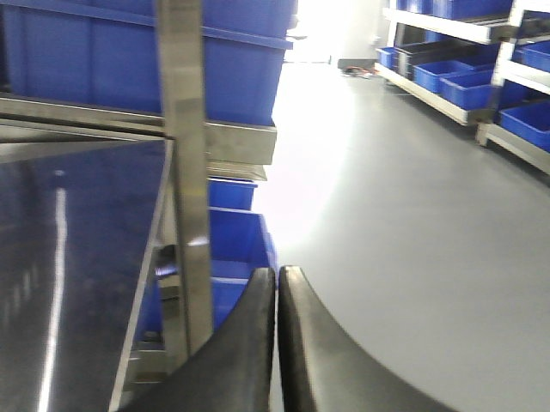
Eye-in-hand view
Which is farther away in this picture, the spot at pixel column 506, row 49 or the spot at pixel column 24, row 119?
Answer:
The spot at pixel column 506, row 49.
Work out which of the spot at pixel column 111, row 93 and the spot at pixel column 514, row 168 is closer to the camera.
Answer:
The spot at pixel column 111, row 93.
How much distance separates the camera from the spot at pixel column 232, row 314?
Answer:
0.09m.
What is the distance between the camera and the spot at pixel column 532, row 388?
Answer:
1.22m.
